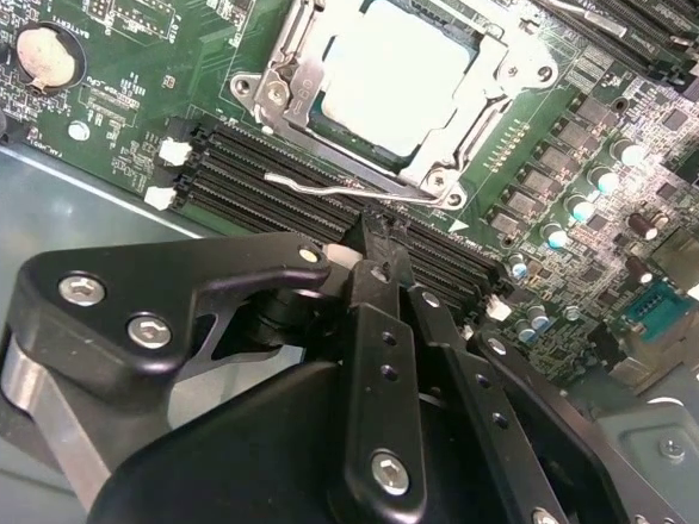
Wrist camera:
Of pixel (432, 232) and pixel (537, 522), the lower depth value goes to pixel (537, 522).
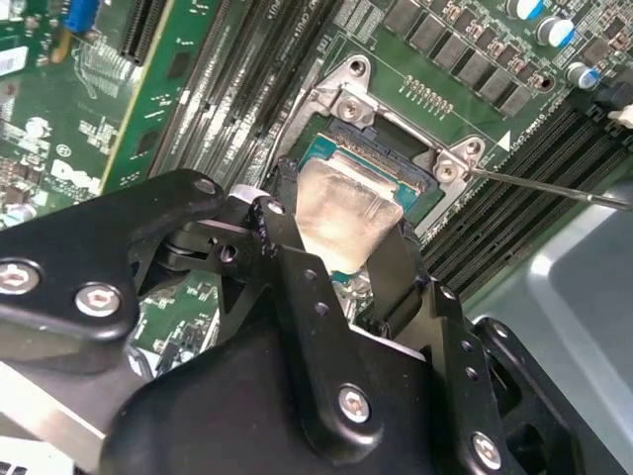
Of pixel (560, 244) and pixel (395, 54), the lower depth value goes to pixel (395, 54).
